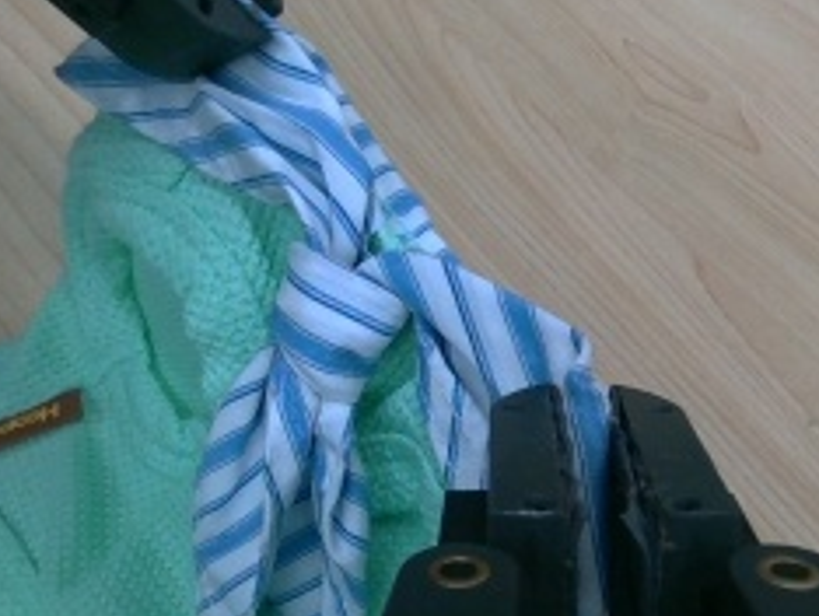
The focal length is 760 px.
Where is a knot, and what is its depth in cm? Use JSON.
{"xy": [341, 320], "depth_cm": 9.7}
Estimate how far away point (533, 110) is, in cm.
24.6
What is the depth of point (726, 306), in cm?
22.4
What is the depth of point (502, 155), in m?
0.24
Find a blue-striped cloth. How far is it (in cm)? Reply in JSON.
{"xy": [264, 124], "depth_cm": 12.4}
